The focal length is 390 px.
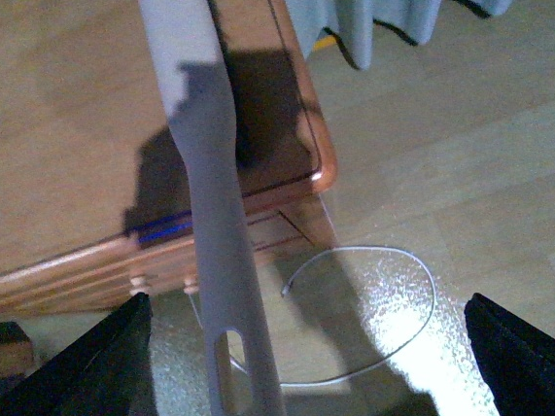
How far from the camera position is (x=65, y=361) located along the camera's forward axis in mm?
71

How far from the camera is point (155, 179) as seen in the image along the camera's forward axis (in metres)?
0.260

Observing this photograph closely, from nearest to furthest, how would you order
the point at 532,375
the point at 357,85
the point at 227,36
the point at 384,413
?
the point at 532,375 < the point at 227,36 < the point at 384,413 < the point at 357,85

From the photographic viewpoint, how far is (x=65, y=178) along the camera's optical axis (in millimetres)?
276

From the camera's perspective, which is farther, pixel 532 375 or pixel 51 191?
pixel 51 191

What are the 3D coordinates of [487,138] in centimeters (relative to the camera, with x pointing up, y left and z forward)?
(12.8, -38.7, 71.6)

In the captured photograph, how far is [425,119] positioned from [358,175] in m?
0.169

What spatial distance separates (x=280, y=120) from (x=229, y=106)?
0.165 ft

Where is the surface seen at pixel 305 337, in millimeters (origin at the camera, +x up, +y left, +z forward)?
(-242, -52, 713)

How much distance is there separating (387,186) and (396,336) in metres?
0.277

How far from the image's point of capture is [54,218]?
0.271m

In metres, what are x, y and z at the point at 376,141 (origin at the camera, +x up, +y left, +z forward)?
(0.131, -0.196, 0.770)

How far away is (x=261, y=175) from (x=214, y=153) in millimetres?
63

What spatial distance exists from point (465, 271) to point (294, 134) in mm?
554

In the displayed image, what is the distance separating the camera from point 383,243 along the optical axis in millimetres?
715

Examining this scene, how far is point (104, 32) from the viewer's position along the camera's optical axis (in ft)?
0.969

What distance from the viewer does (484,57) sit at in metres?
0.753

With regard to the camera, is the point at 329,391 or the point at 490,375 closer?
the point at 490,375

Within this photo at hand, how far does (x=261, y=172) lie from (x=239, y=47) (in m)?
0.092

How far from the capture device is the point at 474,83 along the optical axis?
0.747 meters

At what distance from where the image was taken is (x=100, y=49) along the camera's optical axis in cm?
29.3

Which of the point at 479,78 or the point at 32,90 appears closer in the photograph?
the point at 32,90

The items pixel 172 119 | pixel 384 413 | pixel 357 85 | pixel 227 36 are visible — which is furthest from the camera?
pixel 357 85
